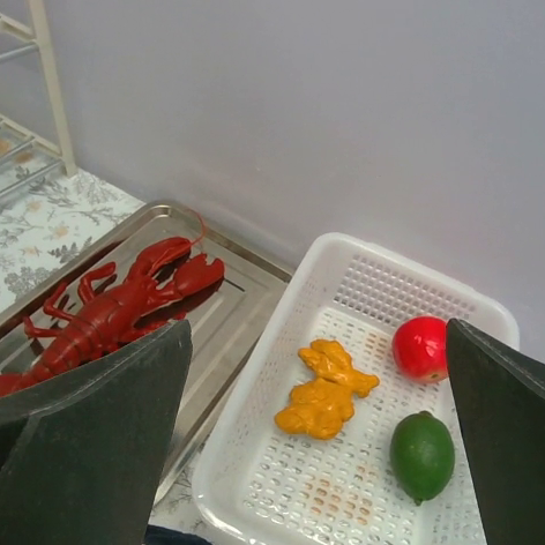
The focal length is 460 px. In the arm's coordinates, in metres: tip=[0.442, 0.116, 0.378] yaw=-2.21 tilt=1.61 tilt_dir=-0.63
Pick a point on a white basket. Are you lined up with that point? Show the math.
White basket: pixel (413, 293)
Spot straight below the gripper: (234, 524)
Offset right in the image ≈ 0.190 m
Offset up in the image ≈ 0.276 m
Image right, in the arm's axes = (cos(yaw), sin(yaw)) = (cos(-2.21), sin(-2.21)) = (-0.597, -0.803)
Image up, in the arm's axes = (-sin(yaw), cos(yaw)) = (0.803, -0.597)
Move = offset right * image right + offset up * image up = 0.190 * (-0.597, -0.803) + 0.276 * (0.803, -0.597) = (0.108, -0.317) m
New position = tip + move = (0.442, 0.116) + (0.108, -0.317) = (0.550, -0.201) m
Distance to move = sqrt(0.108^2 + (-0.317)^2) = 0.335 m
Lined up (within 0.02 m)? 0.335 >= 0.02, so no
